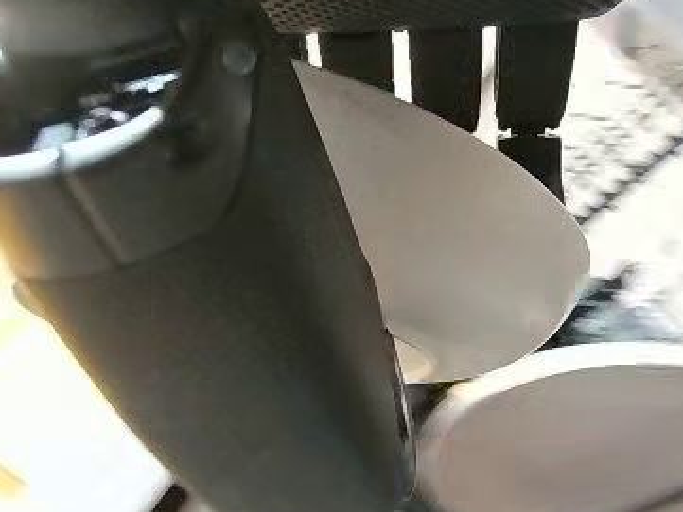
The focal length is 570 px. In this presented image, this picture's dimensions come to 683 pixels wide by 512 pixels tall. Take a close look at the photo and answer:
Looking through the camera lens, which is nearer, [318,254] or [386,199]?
[318,254]

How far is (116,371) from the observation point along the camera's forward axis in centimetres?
6.9

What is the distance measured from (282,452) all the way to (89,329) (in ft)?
0.099

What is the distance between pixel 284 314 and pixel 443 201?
0.144 feet

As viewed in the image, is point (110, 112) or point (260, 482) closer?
point (110, 112)

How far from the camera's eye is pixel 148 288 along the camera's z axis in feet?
0.198

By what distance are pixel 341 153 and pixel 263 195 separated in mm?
38

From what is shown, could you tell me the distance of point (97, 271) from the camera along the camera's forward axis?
5.9cm

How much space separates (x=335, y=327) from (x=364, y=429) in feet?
0.061

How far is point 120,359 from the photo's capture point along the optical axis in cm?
6.7

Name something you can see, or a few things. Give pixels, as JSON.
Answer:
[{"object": "racked plate", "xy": [621, 448]}, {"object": "held plate", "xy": [455, 235]}]

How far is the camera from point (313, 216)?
0.213 ft

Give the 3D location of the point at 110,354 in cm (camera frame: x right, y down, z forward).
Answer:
(-2.6, 1.1, 6.7)

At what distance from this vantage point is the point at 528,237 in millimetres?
107

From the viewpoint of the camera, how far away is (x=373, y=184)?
3.76 inches

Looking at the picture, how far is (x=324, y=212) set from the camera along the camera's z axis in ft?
0.221

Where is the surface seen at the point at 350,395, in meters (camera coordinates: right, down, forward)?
(0.001, 0.019, 0.077)

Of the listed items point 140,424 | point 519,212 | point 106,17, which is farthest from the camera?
point 519,212
